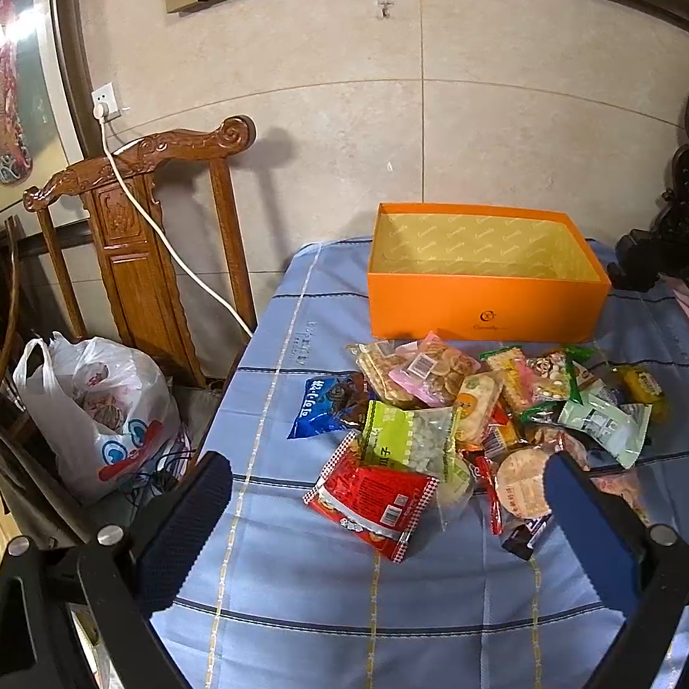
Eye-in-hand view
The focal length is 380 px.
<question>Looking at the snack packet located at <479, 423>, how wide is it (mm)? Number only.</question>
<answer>41</answer>
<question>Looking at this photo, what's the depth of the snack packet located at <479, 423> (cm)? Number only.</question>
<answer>36.5</answer>
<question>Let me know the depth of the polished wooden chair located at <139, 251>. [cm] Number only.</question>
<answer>62.7</answer>
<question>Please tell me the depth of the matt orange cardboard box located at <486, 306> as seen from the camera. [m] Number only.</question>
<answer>0.495</answer>
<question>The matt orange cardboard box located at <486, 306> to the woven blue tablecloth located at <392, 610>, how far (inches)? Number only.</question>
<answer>15.1</answer>
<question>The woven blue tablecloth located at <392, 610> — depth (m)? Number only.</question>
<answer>0.301</answer>
